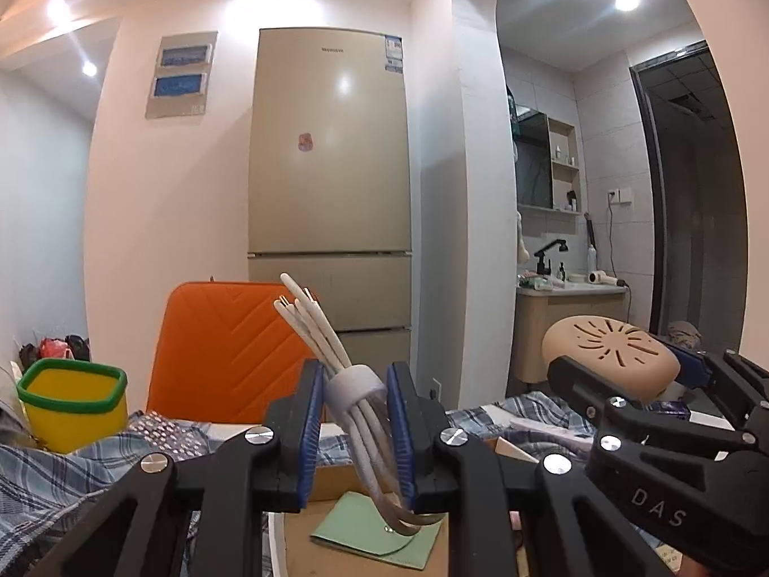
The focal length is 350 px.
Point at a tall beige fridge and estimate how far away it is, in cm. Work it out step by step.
Location: (328, 154)
Edges: (249, 202), (409, 202)
Apparent size = 409 − 249 = 160 px
Physical size ≈ 50.8 cm
Depth = focal length × physical size / apparent size = 350 × 50.8 / 160 = 111.1 cm
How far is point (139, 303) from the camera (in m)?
1.44
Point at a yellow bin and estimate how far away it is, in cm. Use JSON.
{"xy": [74, 402], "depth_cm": 25.7}
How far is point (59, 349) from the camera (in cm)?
190.1
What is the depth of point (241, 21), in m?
1.39
